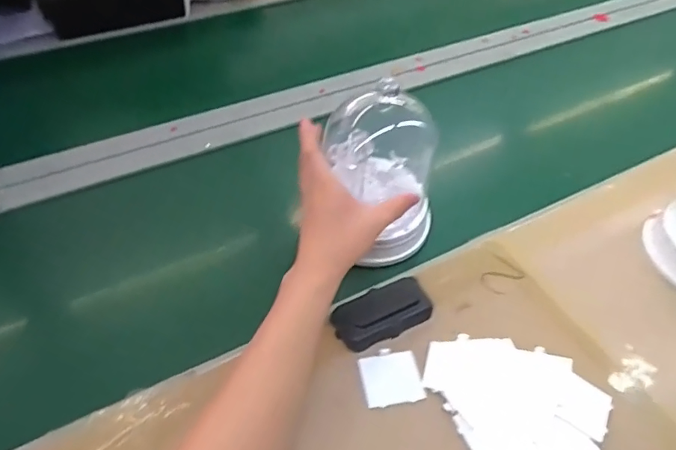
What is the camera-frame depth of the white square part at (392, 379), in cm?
46.1
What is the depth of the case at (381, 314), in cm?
49.5
